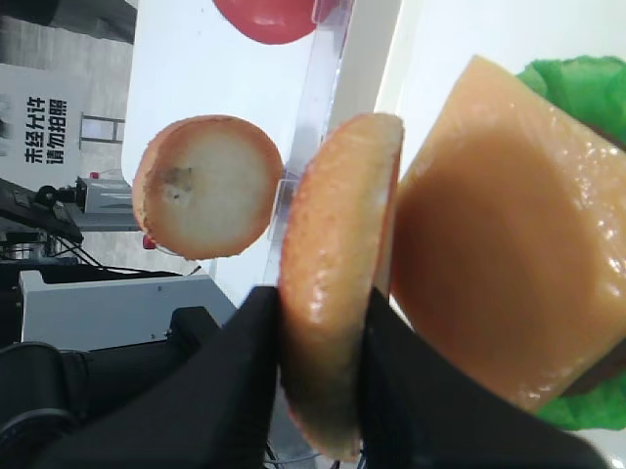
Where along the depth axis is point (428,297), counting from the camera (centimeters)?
Roughly 16.6 centimeters from the viewpoint.

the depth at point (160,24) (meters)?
0.535 meters or so.

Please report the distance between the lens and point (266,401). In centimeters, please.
Roughly 10.7 centimeters from the viewpoint.

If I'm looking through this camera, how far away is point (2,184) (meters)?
Looks like 1.075 meters.

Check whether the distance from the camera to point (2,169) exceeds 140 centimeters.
yes

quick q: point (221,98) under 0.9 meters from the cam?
yes

